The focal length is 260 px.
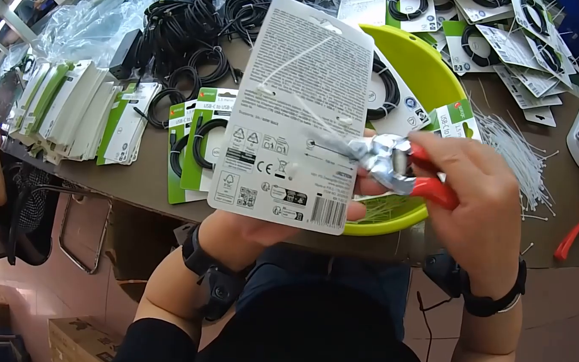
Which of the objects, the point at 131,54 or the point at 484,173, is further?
the point at 131,54

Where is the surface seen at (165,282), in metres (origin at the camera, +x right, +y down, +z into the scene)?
(-0.141, 0.118, 0.258)

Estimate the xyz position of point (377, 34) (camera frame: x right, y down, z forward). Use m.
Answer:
(0.120, -0.198, 0.299)

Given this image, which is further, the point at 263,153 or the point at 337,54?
the point at 337,54

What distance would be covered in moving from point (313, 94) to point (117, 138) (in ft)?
1.454

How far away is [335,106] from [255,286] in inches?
17.06

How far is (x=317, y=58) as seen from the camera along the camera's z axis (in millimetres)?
188

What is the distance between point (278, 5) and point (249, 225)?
18.2cm

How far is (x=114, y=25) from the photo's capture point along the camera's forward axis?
21.24 inches

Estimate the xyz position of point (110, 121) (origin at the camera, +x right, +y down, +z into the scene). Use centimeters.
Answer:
(-39.5, -12.8, 46.5)

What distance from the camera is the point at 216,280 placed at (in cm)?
19.7

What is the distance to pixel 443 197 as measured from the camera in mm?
153

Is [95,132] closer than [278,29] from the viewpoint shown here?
No

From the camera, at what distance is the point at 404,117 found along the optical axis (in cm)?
27.1

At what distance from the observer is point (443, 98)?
29.4 centimetres

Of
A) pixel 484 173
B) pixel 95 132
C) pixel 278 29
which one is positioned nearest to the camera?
pixel 484 173

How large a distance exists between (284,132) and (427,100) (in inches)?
9.92

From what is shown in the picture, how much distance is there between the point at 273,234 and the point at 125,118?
435 mm

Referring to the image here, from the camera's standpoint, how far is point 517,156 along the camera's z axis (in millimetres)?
300

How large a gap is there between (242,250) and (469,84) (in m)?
0.459

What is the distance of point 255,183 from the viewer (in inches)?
6.54

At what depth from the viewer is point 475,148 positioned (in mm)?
144

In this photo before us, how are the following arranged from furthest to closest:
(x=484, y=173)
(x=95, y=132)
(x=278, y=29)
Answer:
(x=95, y=132)
(x=278, y=29)
(x=484, y=173)
